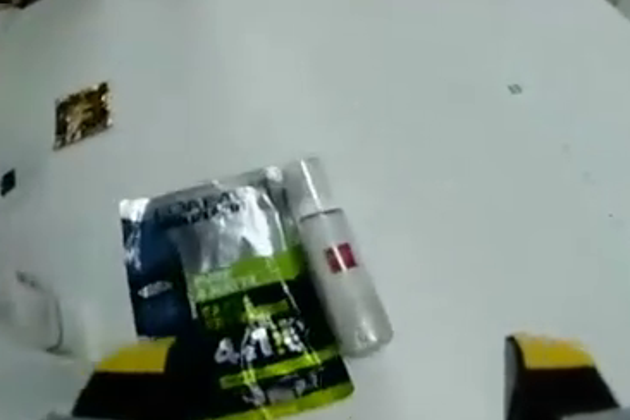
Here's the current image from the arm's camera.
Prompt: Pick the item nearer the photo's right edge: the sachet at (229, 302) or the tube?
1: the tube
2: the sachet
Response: 1

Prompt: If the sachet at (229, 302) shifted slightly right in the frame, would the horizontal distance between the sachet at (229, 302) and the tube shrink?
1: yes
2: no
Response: 1

